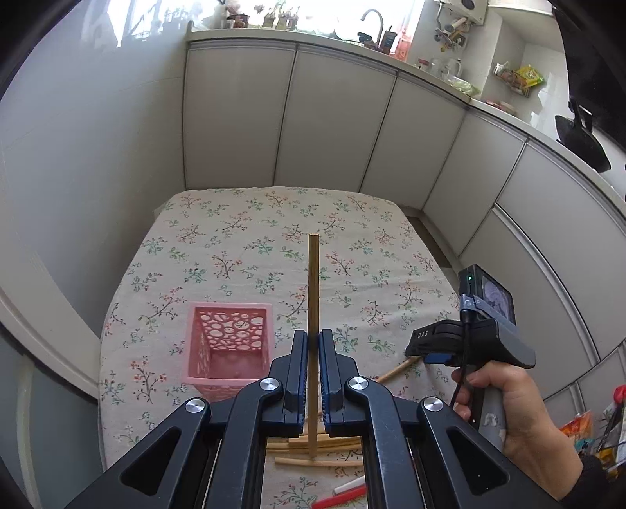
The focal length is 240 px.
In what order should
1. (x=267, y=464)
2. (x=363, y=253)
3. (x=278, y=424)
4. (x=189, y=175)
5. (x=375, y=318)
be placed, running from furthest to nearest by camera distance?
(x=189, y=175)
(x=363, y=253)
(x=375, y=318)
(x=267, y=464)
(x=278, y=424)

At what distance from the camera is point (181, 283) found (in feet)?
1.09

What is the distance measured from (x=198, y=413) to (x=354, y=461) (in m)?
0.24

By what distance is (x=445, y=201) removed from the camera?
3.411 ft

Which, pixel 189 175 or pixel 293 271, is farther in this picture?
pixel 189 175

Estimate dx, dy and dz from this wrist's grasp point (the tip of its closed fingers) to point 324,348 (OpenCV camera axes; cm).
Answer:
(0.5, -0.1, -2.4)

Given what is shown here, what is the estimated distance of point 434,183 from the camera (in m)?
1.09

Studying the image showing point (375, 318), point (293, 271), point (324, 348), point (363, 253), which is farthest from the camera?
point (363, 253)

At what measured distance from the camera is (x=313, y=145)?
2.912ft

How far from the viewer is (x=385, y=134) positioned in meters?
0.88

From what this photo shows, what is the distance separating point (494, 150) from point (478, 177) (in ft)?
0.50

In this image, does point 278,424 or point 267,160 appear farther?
point 267,160

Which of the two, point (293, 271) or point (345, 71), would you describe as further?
point (345, 71)

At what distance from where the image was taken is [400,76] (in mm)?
675

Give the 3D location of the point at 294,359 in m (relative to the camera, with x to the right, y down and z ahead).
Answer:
(-0.008, 0.036, 0.099)

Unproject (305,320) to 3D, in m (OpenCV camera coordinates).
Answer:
(-0.012, 0.065, 0.341)

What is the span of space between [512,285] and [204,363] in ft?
3.19

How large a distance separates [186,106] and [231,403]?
1.01 meters

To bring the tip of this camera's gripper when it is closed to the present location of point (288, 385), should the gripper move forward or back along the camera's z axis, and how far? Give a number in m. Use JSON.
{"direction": "back", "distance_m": 0.048}

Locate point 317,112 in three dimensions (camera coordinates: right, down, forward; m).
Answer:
(0.014, -0.630, 0.784)

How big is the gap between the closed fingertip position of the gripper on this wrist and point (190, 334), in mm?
118

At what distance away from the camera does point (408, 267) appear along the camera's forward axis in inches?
18.57

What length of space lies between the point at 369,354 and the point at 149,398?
29.7 cm

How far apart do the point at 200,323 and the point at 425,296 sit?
0.38 metres

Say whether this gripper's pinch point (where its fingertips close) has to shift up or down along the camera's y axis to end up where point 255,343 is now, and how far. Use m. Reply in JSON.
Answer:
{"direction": "down", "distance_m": 0.046}

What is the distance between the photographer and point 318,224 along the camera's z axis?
501 millimetres

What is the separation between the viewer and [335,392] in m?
0.08
